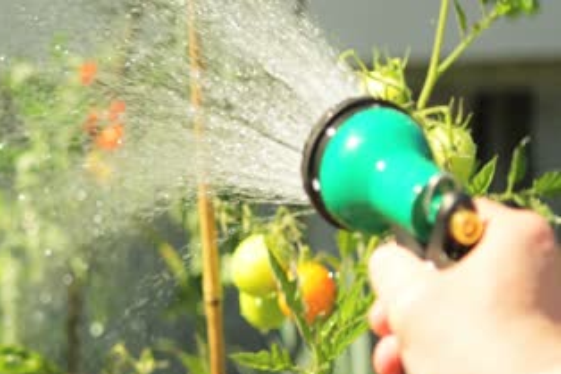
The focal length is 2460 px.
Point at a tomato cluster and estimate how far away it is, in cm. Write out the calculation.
Pixel: (267, 290)
Edges: (231, 269), (333, 305)
Apparent size = √((333 - 231)² + (305 - 269)²) = 108 px
Real size ≈ 8.7 cm
Distance from the camera = focal length × real size / apparent size = 2460 × 8.7 / 108 = 198.2 cm
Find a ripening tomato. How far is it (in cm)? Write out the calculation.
Pixel: (313, 290)
Edges: (306, 319), (320, 263)
Apparent size = √((320 - 306)² + (319 - 263)²) = 58 px
Real size ≈ 4.6 cm
Distance from the camera = focal length × real size / apparent size = 2460 × 4.6 / 58 = 195.1 cm
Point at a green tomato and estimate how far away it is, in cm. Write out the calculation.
Pixel: (252, 267)
Edges: (247, 238), (259, 296)
Apparent size = √((259 - 247)² + (296 - 238)²) = 59 px
Real size ≈ 4.7 cm
Distance from the camera = focal length × real size / apparent size = 2460 × 4.7 / 59 = 196.0 cm
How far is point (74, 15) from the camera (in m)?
1.965
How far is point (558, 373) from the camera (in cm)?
145.5
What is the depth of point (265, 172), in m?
1.746
